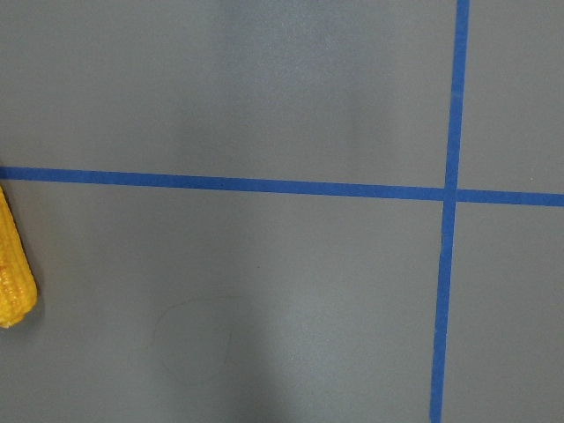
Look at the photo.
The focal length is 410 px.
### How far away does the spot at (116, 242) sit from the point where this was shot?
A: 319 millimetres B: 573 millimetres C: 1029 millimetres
A

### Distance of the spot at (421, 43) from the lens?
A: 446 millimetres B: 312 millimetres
B

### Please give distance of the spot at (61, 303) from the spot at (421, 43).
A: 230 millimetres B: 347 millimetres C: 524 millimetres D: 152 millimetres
B

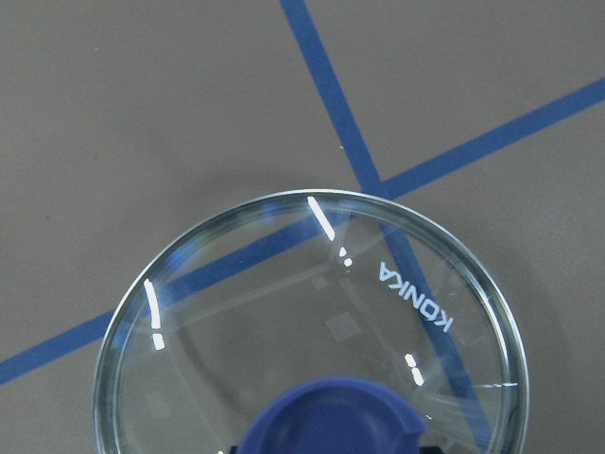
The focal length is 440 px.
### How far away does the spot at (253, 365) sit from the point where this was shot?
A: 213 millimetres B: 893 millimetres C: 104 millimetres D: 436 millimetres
A

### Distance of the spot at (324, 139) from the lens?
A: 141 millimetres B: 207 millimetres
B

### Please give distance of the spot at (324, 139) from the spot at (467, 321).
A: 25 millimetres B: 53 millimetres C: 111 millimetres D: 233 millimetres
C

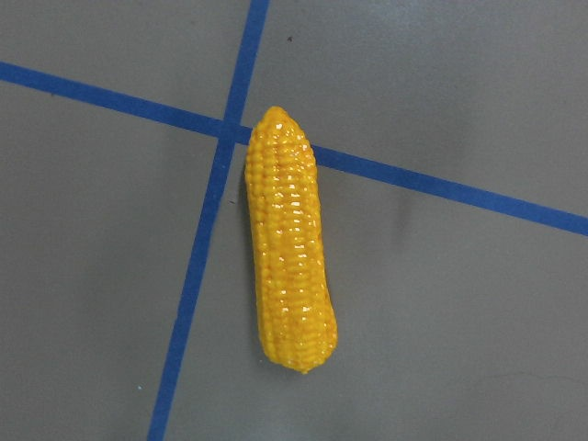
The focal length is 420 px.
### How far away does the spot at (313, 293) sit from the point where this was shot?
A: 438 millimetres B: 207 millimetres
B

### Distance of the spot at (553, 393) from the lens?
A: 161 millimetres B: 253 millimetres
B

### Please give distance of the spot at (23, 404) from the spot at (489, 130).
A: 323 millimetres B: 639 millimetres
A

